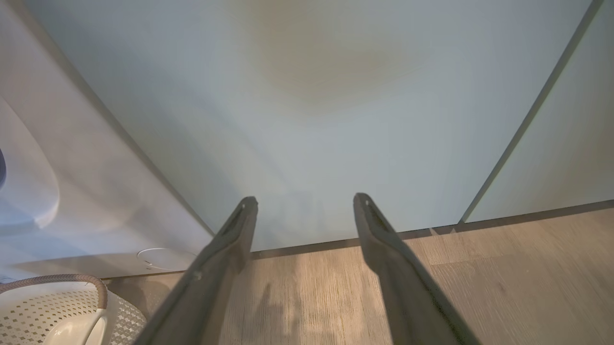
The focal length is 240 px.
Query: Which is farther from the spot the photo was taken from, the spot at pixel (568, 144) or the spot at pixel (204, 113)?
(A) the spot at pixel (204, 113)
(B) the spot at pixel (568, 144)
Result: B
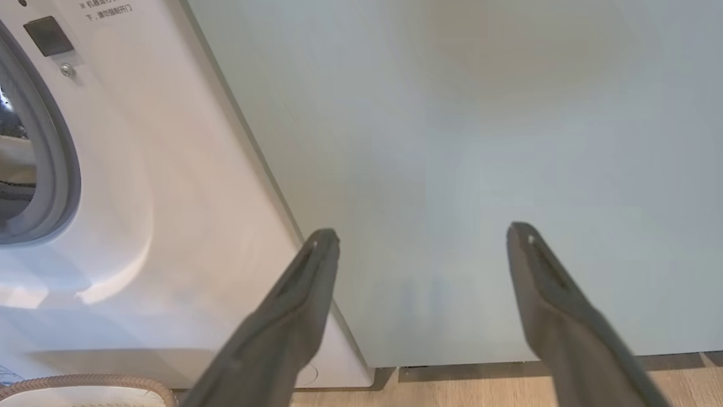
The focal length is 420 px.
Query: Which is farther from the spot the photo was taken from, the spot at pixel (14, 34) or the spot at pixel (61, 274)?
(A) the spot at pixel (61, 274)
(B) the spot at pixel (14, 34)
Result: A
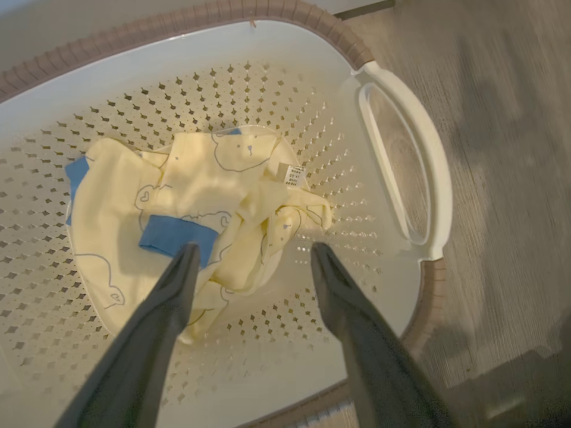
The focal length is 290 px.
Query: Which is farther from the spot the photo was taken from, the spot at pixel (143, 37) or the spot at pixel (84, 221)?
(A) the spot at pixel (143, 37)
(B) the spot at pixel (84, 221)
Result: B
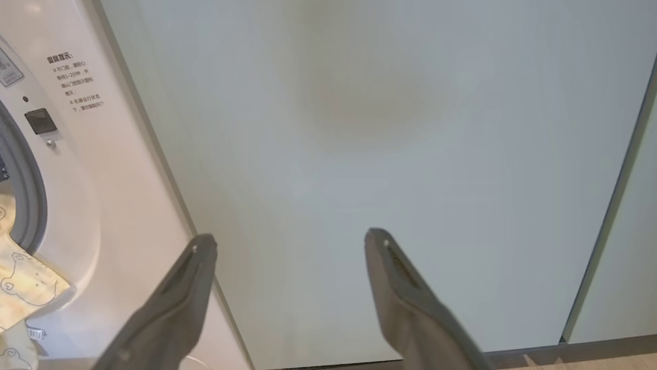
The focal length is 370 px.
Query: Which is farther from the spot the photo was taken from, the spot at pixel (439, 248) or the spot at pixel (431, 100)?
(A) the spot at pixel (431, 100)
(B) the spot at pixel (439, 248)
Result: B
